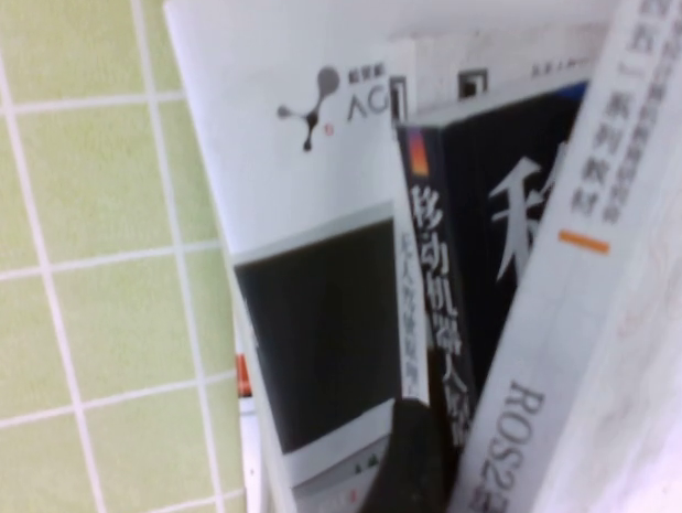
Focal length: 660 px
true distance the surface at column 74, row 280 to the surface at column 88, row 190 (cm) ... 2.7
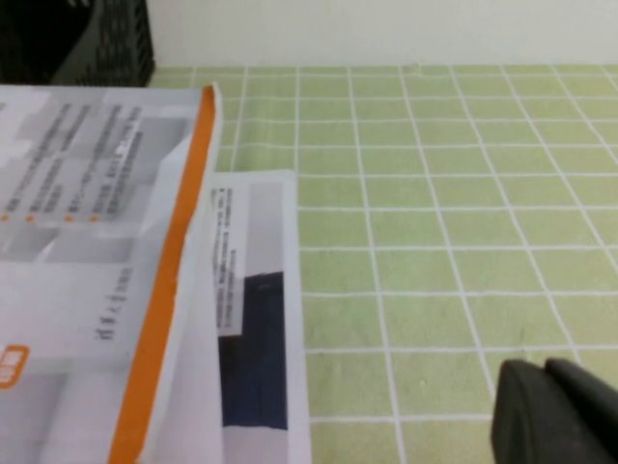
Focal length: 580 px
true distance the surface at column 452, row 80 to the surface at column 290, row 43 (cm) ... 14.5
